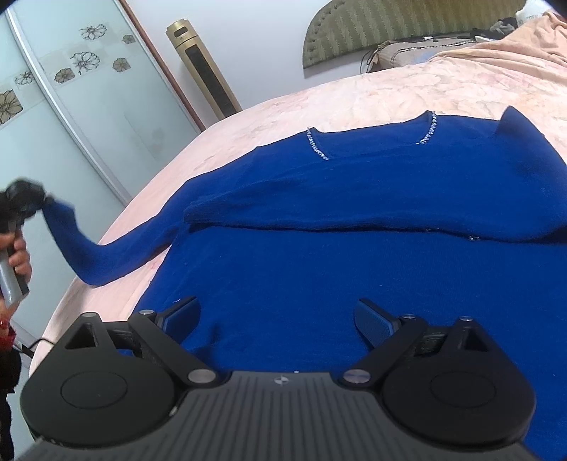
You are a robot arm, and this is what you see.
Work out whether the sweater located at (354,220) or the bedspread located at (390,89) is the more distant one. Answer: bedspread
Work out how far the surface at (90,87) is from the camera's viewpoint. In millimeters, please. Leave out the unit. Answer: 769
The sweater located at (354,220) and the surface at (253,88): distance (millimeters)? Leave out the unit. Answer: 1383
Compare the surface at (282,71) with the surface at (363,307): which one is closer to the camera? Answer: surface at (363,307)
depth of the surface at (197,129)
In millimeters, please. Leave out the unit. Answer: 1463
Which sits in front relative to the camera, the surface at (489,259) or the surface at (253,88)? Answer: surface at (489,259)
